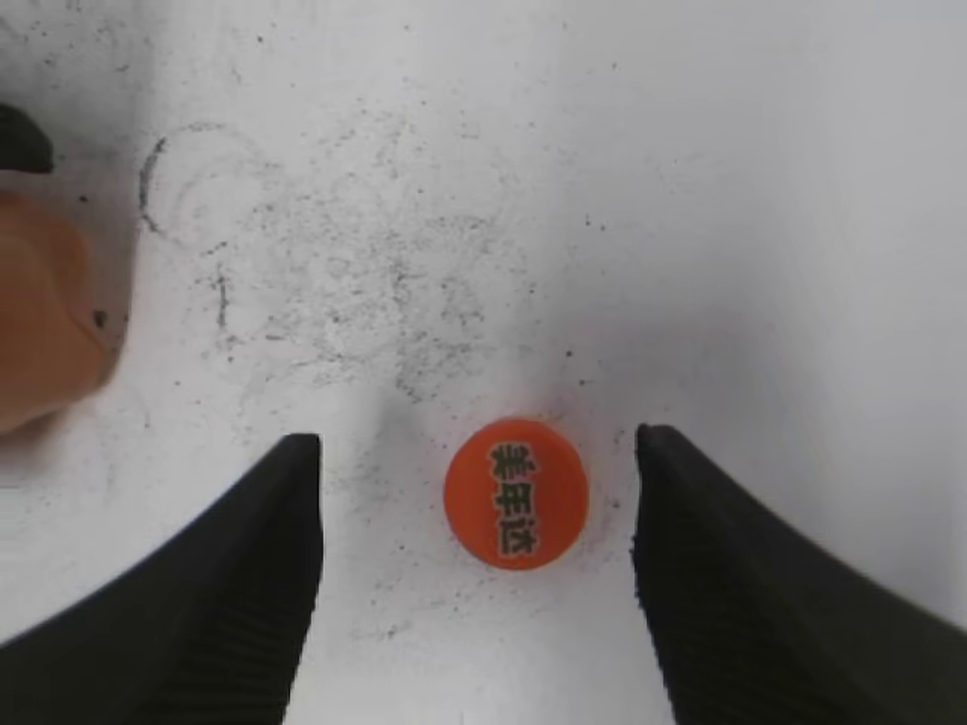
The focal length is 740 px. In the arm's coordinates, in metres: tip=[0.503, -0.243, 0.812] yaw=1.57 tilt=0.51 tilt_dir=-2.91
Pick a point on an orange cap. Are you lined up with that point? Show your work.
Orange cap: at (514, 494)
Where the gripper would land: (493, 472)
Offset right in the image ≈ 0.004 m
Offset up in the image ≈ -0.004 m
Image right, in the arm's axes = (cos(yaw), sin(yaw)) = (cos(1.57), sin(1.57)) = (0.001, 1.000)
Image up, in the arm's axes = (-sin(yaw), cos(yaw)) = (-1.000, 0.001)
Move = offset right × image right + offset up × image up = 0.004 × (0.001, 1.000) + (-0.004) × (-1.000, 0.001) = (0.004, 0.004) m
New position = tip + move = (0.503, -0.243) + (0.004, 0.004) = (0.507, -0.239) m
Distance to move = √(0.004² + 0.004²) = 0.006 m
Lined up (within 0.02 m)? 0.006 < 0.02, so yes
